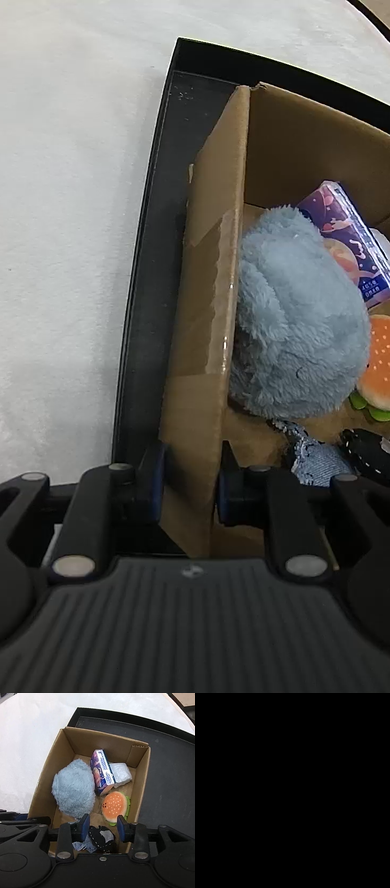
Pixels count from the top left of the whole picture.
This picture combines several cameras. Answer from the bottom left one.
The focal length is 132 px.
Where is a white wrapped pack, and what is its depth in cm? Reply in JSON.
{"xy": [121, 774], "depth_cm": 24.0}
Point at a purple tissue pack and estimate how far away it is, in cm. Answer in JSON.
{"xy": [102, 773], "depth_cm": 22.0}
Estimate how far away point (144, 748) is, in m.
0.195
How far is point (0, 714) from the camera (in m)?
0.376
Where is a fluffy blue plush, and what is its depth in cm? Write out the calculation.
Location: (74, 789)
Edges: (55, 799), (94, 781)
Span in the image = √((94 − 55)² + (799 − 781)²) = 43 px
Real span ≈ 6.9 cm
Distance = focal length × real span / span in the image = 132 × 6.9 / 43 = 21.2 cm
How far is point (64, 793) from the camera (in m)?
0.192
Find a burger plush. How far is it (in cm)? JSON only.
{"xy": [115, 806], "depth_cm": 22.4}
